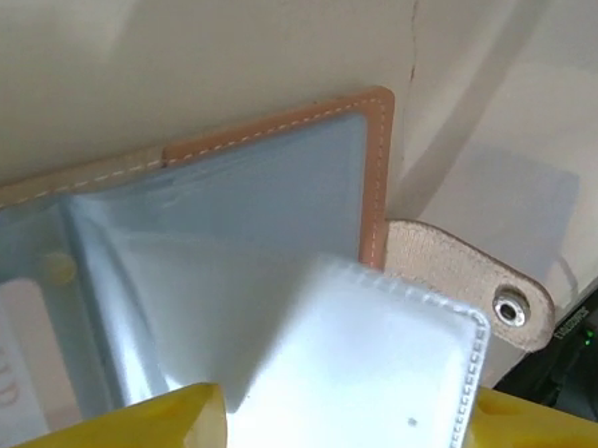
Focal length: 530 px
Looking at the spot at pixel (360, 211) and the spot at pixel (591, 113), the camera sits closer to the spot at pixel (360, 211).
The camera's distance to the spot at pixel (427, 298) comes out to 7.2 cm.
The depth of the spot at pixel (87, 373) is 9.5 cm.
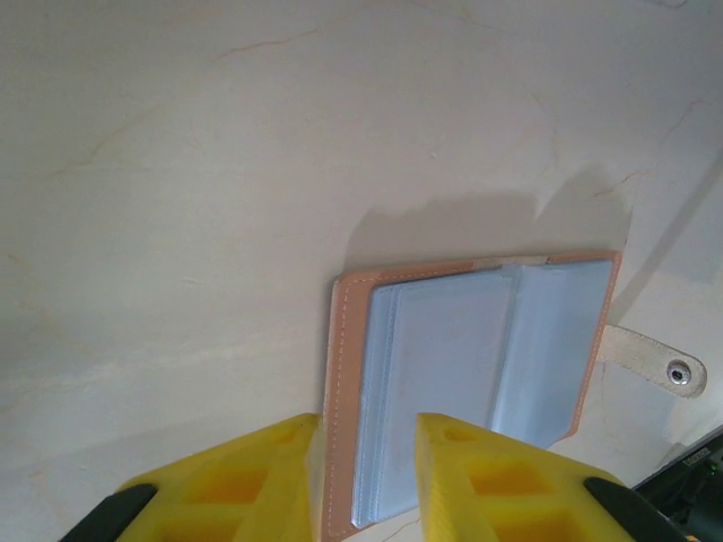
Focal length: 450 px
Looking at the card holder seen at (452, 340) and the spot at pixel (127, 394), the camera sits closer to the spot at pixel (127, 394).
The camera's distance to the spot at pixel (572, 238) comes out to 19.9 cm.
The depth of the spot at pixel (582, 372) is 22.1 cm.
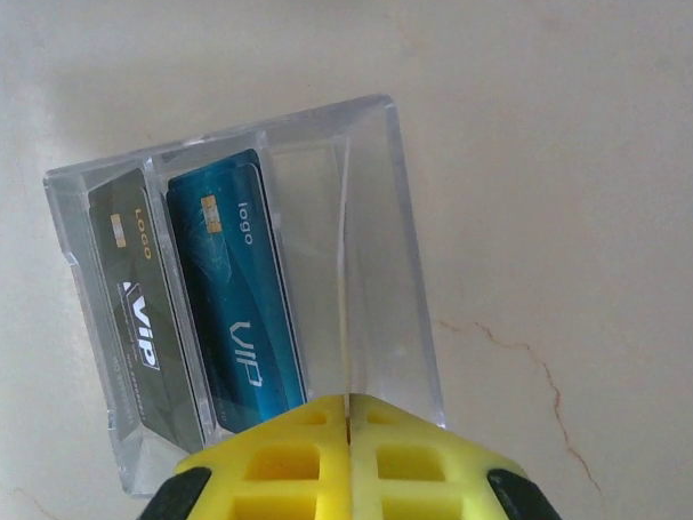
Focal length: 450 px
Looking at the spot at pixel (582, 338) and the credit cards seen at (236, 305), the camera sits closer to the credit cards seen at (236, 305).
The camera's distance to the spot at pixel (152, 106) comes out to 16.6 cm.
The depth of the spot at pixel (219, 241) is 13.0 cm.
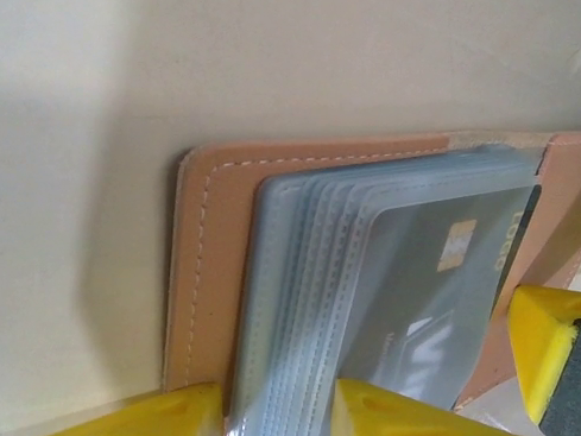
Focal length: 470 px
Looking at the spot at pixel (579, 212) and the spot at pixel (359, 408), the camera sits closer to the spot at pixel (359, 408).
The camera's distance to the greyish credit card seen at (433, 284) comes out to 9.5 cm.
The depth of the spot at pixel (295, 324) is 7.9 cm.
